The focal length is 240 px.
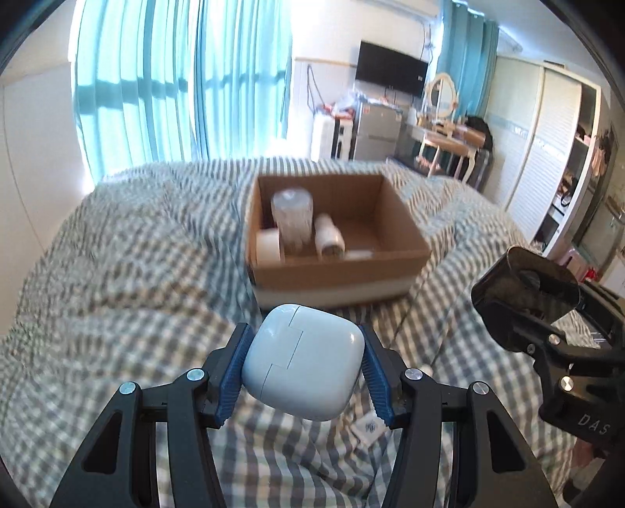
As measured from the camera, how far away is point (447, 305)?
29.5cm

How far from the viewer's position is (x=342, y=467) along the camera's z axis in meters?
0.171

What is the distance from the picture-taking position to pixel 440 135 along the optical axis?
1654 millimetres

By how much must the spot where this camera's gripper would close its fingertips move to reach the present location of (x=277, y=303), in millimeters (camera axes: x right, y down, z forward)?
(-32, 9, 161)

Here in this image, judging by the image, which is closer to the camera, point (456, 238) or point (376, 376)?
point (376, 376)

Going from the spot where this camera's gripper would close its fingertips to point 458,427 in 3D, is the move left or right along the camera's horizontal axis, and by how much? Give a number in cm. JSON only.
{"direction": "right", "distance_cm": 5.3}

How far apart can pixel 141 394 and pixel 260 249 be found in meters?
0.242

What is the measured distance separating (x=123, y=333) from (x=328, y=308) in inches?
9.70

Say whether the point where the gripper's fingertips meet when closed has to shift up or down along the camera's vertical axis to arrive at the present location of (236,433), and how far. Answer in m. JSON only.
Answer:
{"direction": "down", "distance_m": 0.099}

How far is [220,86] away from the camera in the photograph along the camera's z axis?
165.9cm

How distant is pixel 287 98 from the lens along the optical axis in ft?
6.021

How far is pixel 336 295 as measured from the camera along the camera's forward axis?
0.291m

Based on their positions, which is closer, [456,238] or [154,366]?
[154,366]

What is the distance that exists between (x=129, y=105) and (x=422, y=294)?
4.834 ft

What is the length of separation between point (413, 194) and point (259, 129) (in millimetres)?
2056

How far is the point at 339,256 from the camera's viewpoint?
353 mm

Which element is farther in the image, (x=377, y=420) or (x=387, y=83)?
(x=387, y=83)

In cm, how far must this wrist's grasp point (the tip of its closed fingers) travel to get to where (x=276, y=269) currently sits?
11.9

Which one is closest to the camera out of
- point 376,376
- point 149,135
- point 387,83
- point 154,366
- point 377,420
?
point 376,376

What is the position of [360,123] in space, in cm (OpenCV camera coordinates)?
(46.8, -117.9, 167.5)

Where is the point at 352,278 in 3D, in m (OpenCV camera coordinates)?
(0.056, 0.012, 0.268)

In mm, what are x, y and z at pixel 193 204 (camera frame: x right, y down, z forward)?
(-226, -130, 448)

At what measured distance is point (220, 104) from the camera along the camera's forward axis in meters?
1.780

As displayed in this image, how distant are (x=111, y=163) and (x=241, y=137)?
1.530m

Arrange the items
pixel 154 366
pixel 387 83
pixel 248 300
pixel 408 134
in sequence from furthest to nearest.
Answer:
pixel 408 134 → pixel 387 83 → pixel 248 300 → pixel 154 366

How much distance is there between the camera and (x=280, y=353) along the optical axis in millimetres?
90

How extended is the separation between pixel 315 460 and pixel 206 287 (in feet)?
0.798
